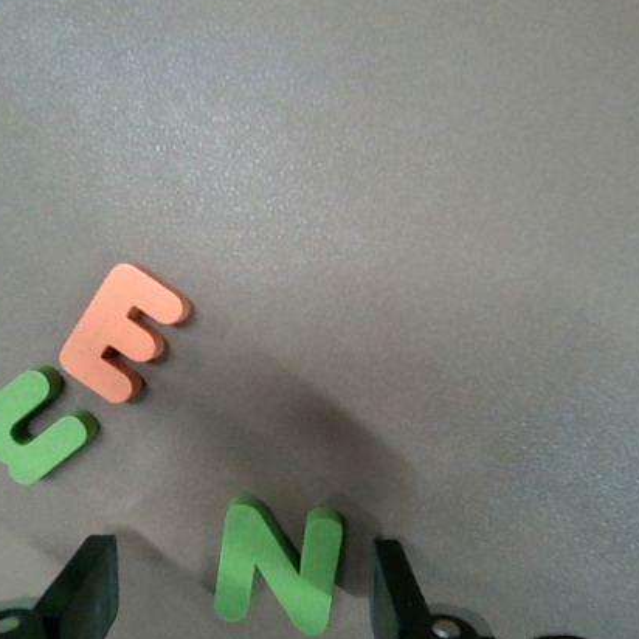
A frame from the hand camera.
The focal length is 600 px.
From the camera's view, which side of the small green letter seen at 253,542 should you push, right or left, to slide it toward the orange letter seen at 109,331?
right
A tight bounding box around the orange letter seen at 109,331 must grow to also include the small green letter seen at 253,542. Which side edge has to be pushed outward, the left or right one?
right
